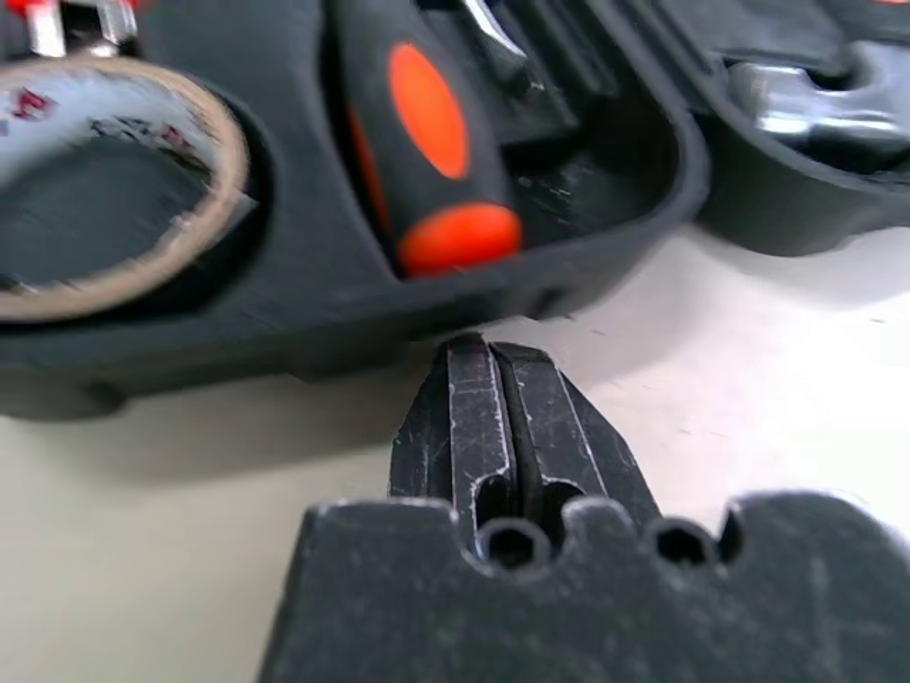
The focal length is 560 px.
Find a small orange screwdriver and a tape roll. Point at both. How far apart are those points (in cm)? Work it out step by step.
Small orange screwdriver: pixel (424, 141), depth ~ 9.7 cm
Tape roll: pixel (61, 103), depth ~ 9.5 cm
Difference in the image plane ~ 6.2 cm
Depth difference = 9.7 - 9.5 = 0.2 cm
Straight-line distance = sqrt(difference in the image plane**2 + depth difference**2) = sqrt(6.2**2 + 0.2**2) = 6.2 cm
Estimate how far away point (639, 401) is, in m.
0.108
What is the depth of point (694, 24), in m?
0.130
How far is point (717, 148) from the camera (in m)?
0.116
